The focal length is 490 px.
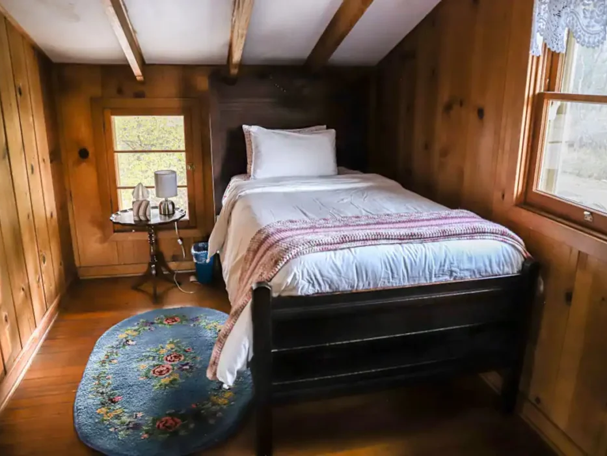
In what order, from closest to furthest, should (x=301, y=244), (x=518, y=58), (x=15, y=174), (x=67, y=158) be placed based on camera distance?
(x=301, y=244) < (x=518, y=58) < (x=15, y=174) < (x=67, y=158)

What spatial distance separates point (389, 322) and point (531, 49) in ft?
4.05

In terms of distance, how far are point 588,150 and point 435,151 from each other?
3.54ft

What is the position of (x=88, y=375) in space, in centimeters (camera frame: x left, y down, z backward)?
(105, 72, -238)

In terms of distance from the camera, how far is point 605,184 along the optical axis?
1785mm

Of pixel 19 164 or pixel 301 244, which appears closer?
pixel 301 244

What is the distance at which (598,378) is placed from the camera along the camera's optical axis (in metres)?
1.74

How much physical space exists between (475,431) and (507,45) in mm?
1678

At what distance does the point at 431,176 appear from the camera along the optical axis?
296cm

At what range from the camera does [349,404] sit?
221 cm

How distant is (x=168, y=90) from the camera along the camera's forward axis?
136 inches

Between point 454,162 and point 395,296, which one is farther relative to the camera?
point 454,162

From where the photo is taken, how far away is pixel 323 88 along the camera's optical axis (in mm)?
3542

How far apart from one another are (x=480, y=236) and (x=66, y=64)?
289 centimetres

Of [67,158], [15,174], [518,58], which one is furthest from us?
[67,158]

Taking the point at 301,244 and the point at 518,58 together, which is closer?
the point at 301,244

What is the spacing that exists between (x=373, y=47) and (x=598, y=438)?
261cm

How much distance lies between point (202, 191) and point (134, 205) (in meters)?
0.59

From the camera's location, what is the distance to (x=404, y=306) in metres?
1.80

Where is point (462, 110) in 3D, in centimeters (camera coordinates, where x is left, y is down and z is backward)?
(-85, -63, -259)

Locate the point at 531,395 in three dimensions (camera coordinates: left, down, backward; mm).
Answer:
(-981, 719, -2092)

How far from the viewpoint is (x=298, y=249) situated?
1.72 meters

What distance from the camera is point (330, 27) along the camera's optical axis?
9.61 ft
